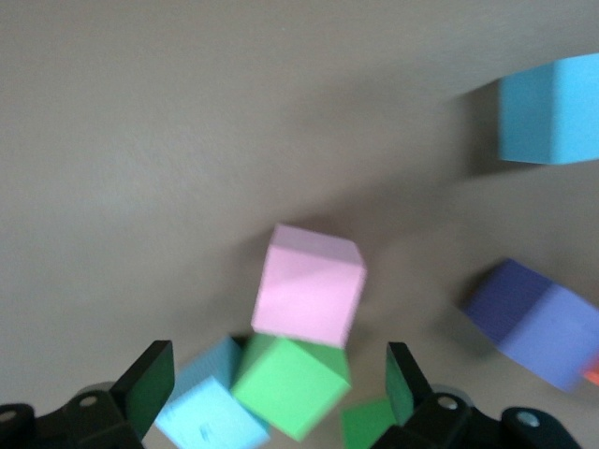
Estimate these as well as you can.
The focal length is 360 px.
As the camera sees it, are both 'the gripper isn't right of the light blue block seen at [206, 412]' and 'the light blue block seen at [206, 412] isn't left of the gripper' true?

no

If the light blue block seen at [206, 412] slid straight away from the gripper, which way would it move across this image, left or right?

left

